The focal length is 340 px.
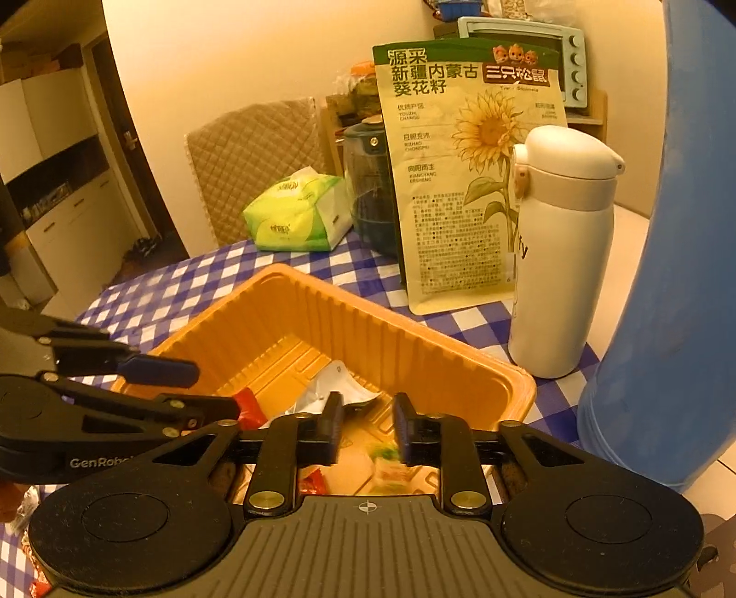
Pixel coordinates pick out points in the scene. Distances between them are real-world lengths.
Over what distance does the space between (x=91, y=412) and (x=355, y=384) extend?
20.6 cm

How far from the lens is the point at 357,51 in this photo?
0.920 meters

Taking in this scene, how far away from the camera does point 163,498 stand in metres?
0.051

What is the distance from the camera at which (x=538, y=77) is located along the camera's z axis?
0.816ft

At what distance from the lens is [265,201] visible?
0.458 metres

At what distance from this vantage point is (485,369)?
19.7 centimetres

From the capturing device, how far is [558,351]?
0.760ft

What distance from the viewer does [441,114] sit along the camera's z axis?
0.872 ft

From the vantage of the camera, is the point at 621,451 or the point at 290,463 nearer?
the point at 290,463

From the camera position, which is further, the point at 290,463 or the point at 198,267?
the point at 198,267

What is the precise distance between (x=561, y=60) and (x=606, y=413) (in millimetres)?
1139

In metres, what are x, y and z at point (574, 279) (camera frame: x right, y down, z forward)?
(0.132, -0.024, 0.190)

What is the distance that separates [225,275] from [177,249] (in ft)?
8.253

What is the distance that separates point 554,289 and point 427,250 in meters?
0.139

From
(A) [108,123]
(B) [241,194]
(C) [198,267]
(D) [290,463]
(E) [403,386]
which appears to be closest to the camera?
(D) [290,463]

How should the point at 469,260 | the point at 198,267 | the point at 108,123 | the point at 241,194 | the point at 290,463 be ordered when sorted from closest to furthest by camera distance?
1. the point at 290,463
2. the point at 469,260
3. the point at 198,267
4. the point at 241,194
5. the point at 108,123

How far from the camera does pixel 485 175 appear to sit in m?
0.289

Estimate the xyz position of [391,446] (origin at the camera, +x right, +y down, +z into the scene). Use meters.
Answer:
(0.019, 0.093, 0.238)

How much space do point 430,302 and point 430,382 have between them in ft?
0.408

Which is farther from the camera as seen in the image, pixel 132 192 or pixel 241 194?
pixel 132 192

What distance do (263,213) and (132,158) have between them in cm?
302.6

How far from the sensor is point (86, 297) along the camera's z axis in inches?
74.45

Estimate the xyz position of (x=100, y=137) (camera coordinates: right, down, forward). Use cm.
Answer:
(-231.7, -156.9, 201.3)
